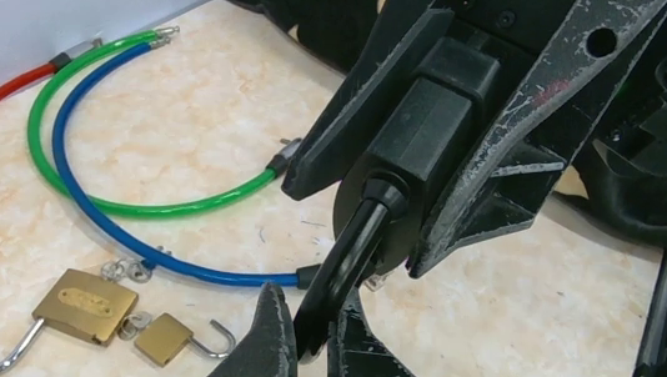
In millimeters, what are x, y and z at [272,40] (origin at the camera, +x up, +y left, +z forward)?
(210, 88, 789)

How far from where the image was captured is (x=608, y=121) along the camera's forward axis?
0.276m

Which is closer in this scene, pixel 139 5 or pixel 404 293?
pixel 404 293

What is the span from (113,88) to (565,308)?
56.4 centimetres

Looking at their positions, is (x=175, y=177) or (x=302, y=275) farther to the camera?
(x=175, y=177)

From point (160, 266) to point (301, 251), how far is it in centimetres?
13.3

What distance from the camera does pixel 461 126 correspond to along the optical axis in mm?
140

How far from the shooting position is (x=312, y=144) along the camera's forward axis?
145mm

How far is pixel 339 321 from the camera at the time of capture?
111mm

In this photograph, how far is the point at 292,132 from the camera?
0.650 m

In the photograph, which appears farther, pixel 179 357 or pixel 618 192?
pixel 618 192

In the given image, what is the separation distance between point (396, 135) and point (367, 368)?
0.219 ft

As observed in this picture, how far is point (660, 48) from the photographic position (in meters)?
0.264

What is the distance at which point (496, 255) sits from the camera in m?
0.568

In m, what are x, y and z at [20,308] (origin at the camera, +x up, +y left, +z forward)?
(-0.099, 0.259, 0.429)

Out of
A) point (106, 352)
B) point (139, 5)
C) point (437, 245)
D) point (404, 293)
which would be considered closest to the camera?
point (437, 245)

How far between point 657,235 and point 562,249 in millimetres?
108

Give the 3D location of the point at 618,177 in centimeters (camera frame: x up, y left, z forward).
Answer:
(1.0, -30.3, 58.3)

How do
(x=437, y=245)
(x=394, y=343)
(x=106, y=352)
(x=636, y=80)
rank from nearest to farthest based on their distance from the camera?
(x=437, y=245) → (x=636, y=80) → (x=106, y=352) → (x=394, y=343)

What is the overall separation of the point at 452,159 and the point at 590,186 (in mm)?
527

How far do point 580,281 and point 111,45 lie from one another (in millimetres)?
622

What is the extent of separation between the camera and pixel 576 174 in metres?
0.608

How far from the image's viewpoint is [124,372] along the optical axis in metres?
0.408
